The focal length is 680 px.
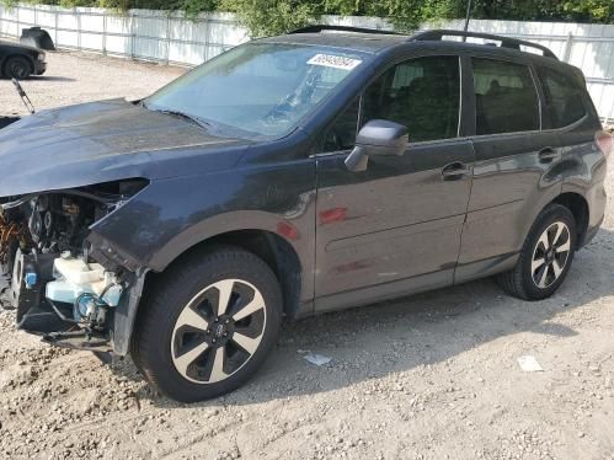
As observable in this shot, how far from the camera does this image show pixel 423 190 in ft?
13.2

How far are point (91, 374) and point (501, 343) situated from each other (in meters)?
2.55

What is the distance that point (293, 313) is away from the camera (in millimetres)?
3702

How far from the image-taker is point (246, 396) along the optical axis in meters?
3.54

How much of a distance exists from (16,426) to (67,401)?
278 mm

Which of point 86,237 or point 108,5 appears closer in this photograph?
point 86,237

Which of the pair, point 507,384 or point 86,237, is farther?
point 507,384

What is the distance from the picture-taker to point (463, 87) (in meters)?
4.33

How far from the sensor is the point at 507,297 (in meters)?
5.23

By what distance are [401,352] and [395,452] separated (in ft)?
3.28

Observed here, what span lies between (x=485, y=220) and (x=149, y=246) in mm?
2398

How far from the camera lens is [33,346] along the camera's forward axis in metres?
3.83

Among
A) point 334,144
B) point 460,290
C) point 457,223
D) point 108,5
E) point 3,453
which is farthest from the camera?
point 108,5

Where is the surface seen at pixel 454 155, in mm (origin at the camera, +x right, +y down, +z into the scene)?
(901, -456, 4187)

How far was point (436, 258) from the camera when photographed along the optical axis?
4268 millimetres

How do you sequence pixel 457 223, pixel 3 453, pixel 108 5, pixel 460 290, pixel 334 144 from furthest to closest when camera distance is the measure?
pixel 108 5
pixel 460 290
pixel 457 223
pixel 334 144
pixel 3 453

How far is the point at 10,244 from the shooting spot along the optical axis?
10.9ft

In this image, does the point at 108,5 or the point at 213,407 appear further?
the point at 108,5

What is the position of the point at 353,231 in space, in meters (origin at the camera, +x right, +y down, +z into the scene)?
(0.26, 0.01, 3.74)

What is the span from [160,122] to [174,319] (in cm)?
128

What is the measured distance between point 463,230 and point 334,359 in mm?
1177

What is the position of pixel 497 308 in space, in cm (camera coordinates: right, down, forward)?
(138, 56, 501)

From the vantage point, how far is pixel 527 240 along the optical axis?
493 cm
